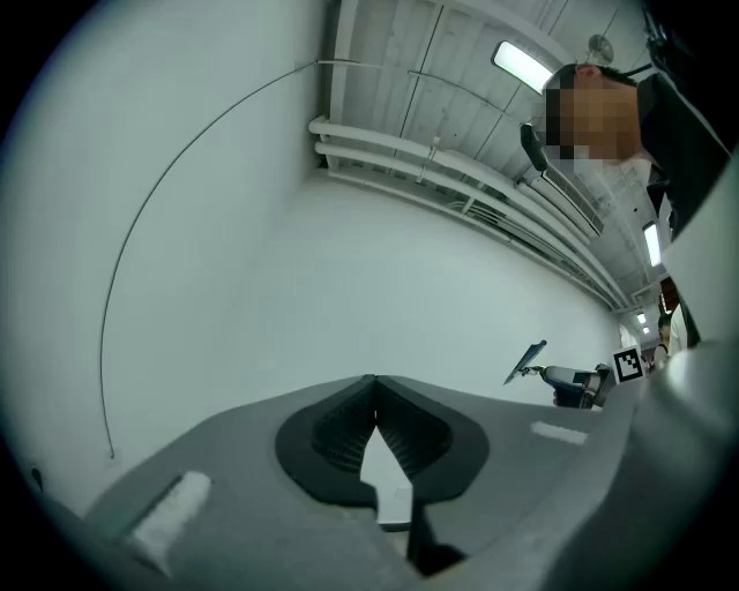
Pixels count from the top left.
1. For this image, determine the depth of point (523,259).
About 5.6 ft.
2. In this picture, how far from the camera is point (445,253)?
About 4.6 ft.
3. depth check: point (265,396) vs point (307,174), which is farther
Point (307,174).
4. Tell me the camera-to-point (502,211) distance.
About 4.3 ft.
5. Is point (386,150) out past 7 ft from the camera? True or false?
False.
